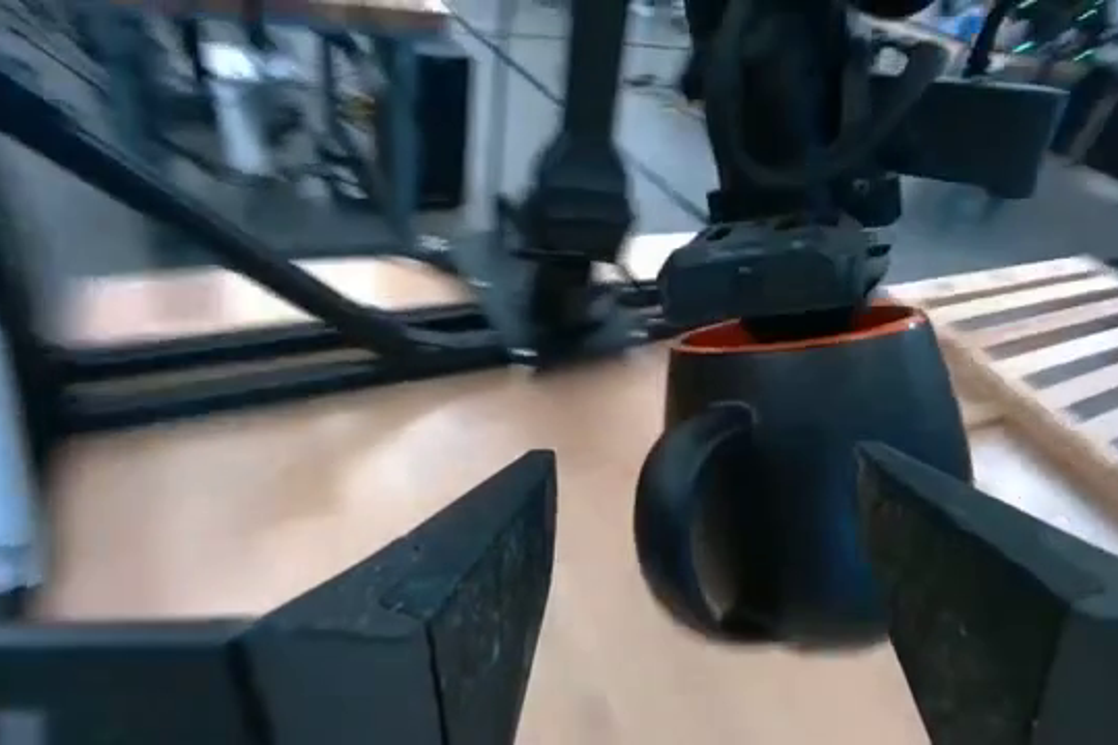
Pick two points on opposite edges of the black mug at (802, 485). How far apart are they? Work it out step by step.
Real size ≈ 8.6 cm
Endpoints: (802, 342), (802, 642)
Size in the image = 642 - 342 = 300 px
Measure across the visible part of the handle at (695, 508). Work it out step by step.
Real size ≈ 6.0 cm
Endpoints: (690, 418), (702, 633)
Size in the image = √((702 - 690)² + (633 - 418)²) = 215 px
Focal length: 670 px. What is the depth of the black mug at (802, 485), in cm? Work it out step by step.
Depth = focal length × real size / size in the image = 670 × 8.6 / 300 = 19.2 cm
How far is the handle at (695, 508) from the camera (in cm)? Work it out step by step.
Depth = focal length × real size / size in the image = 670 × 6.0 / 215 = 18.7 cm
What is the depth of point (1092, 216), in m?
4.02
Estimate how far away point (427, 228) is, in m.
2.37
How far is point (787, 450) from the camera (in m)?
0.19
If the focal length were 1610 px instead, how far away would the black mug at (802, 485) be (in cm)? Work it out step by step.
Depth = focal length × real size / size in the image = 1610 × 8.6 / 300 = 46.2 cm
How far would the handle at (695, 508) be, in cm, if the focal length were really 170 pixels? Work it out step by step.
Depth = focal length × real size / size in the image = 170 × 6.0 / 215 = 4.7 cm
